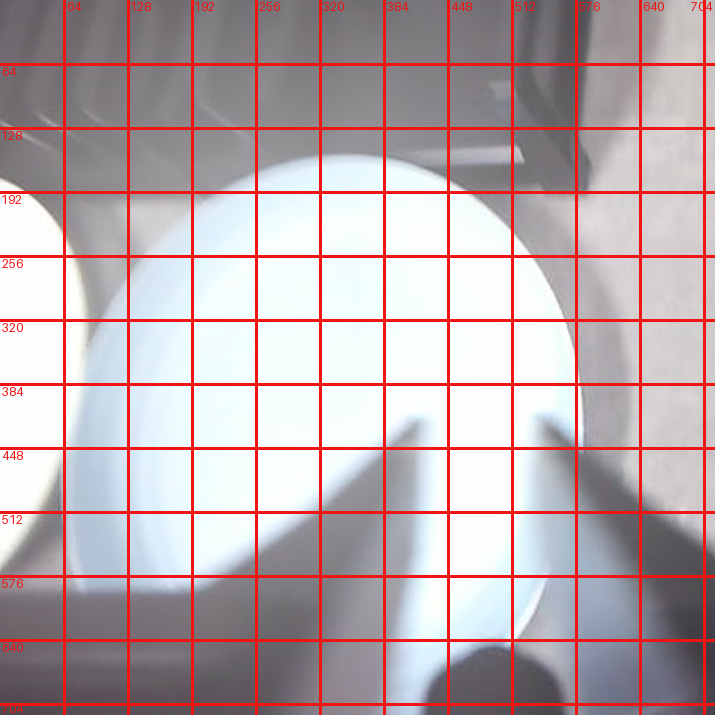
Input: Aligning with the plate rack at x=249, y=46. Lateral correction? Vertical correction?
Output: About 3in left and 2in up.
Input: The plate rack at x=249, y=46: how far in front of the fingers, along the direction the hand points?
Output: About 8in.
